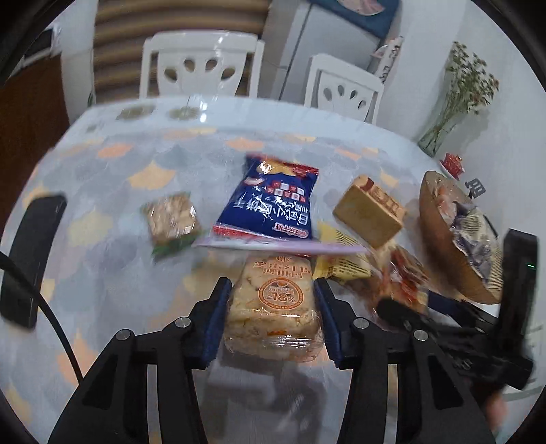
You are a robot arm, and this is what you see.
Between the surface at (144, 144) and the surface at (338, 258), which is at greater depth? the surface at (144, 144)
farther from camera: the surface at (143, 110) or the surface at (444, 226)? the surface at (143, 110)
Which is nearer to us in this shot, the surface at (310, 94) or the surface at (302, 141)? the surface at (302, 141)
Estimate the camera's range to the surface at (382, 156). 398 mm
